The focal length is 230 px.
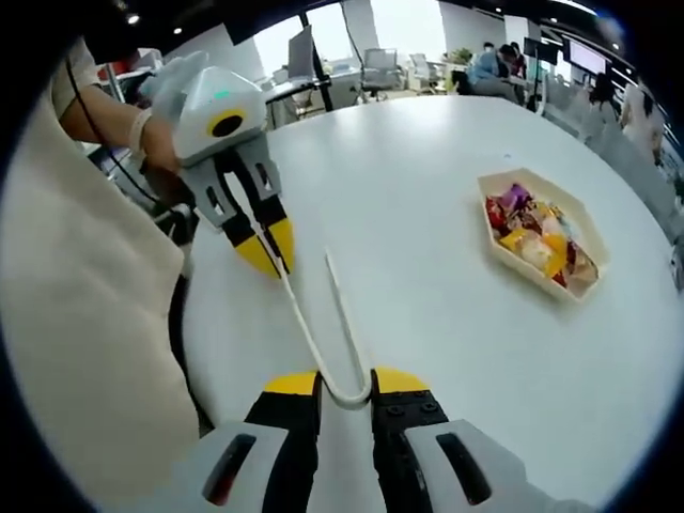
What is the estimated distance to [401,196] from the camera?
0.28m

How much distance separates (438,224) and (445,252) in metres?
0.04

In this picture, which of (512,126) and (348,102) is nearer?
(512,126)

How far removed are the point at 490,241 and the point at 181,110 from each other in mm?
302

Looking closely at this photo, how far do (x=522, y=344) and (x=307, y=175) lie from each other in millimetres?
381

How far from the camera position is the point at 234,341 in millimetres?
202

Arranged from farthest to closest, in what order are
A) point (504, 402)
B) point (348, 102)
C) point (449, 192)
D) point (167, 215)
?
1. point (348, 102)
2. point (167, 215)
3. point (449, 192)
4. point (504, 402)

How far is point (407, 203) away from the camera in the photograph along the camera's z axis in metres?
0.28

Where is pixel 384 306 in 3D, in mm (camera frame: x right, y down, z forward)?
(34, 38, 199)

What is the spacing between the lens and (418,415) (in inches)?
2.40

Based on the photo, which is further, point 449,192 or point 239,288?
point 449,192

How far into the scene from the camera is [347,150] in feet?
1.30

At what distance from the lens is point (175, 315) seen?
23.6 cm

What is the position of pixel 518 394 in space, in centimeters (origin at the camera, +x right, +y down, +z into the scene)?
(14.3, 10.9, 12.2)

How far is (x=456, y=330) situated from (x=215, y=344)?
0.783 ft

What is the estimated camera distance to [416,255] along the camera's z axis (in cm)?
22.5

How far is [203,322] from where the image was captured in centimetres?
22.2

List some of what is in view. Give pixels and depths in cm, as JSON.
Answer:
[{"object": "white table", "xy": [428, 192], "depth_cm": 28.1}]
